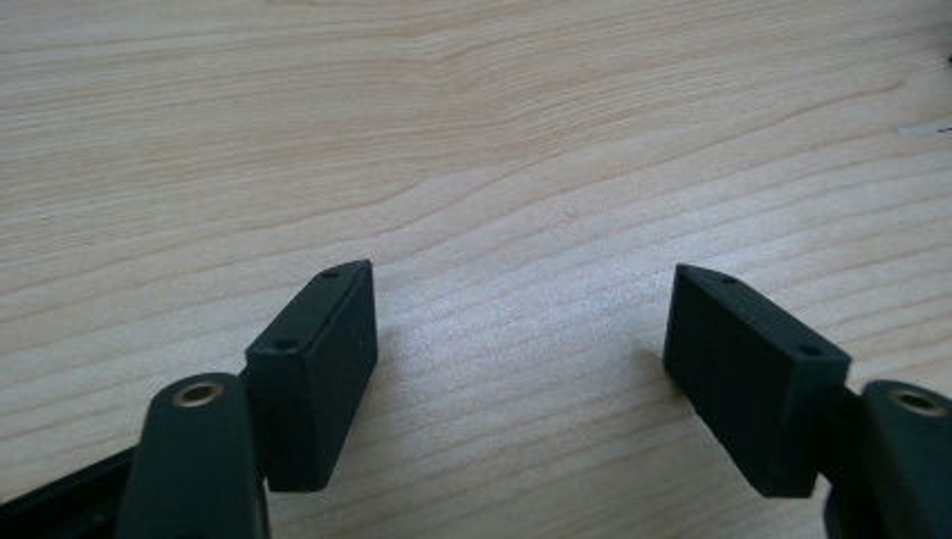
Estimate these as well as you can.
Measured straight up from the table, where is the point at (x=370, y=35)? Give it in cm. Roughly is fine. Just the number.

0

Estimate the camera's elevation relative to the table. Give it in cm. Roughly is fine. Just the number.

11

